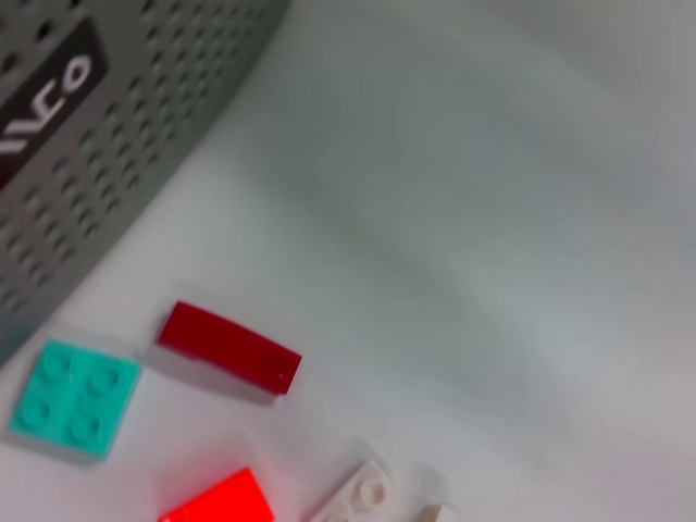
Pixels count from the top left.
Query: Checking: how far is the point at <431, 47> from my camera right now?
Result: About 29.4 centimeters.
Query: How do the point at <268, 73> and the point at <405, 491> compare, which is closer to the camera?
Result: The point at <405, 491>.
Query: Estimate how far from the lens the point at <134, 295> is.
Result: About 23.5 centimeters.
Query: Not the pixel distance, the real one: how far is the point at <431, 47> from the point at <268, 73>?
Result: About 7.5 centimeters.
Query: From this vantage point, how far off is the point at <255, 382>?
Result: About 22.4 centimeters.
